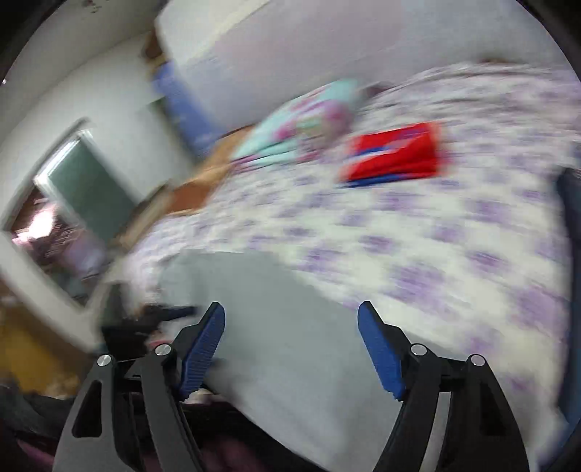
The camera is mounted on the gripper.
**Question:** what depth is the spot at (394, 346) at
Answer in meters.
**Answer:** 0.080 m.

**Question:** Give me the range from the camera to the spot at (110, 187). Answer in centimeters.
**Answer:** 129.6 cm.

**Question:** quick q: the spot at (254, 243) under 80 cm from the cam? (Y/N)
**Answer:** Y.

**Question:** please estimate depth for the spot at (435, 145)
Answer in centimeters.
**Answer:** 32.9 cm.

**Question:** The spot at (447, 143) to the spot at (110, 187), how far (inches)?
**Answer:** 79.4 in.

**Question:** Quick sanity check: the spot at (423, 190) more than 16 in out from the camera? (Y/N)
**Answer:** N.

